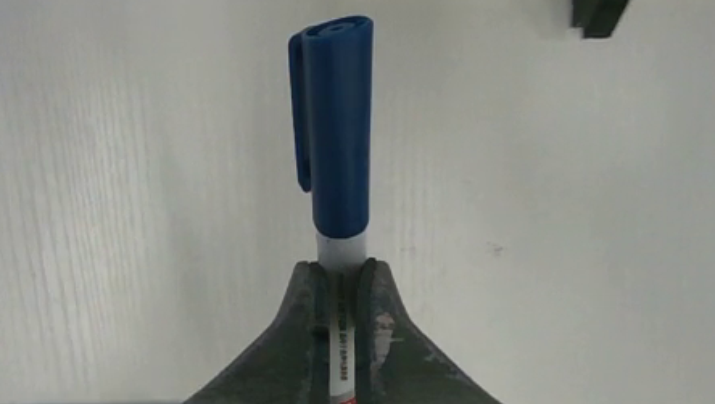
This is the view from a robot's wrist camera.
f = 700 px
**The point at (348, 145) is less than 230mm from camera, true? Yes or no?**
Yes.

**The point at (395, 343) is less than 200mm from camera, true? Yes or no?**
Yes.

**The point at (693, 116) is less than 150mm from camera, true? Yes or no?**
No.

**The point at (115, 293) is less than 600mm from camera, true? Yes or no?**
Yes.

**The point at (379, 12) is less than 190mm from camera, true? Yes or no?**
No.

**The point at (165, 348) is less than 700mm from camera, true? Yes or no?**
Yes.

